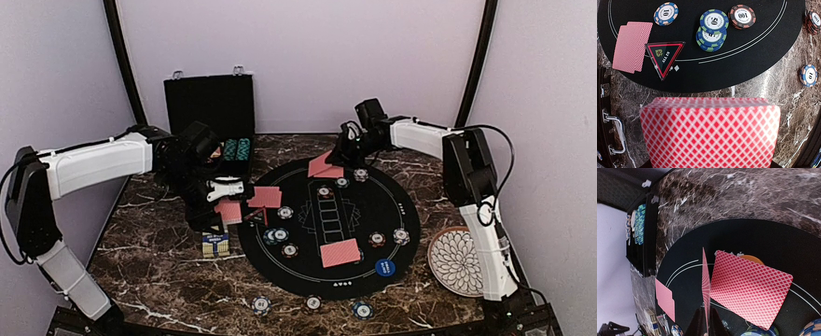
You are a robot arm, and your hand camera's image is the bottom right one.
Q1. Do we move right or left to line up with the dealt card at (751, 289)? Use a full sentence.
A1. Relative to my fingers, the dealt card at (751, 289) is on my right.

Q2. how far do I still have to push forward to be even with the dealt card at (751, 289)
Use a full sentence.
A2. Along the gripper's pointing direction, the dealt card at (751, 289) lies ahead of the fingertips by 0.021 meters.

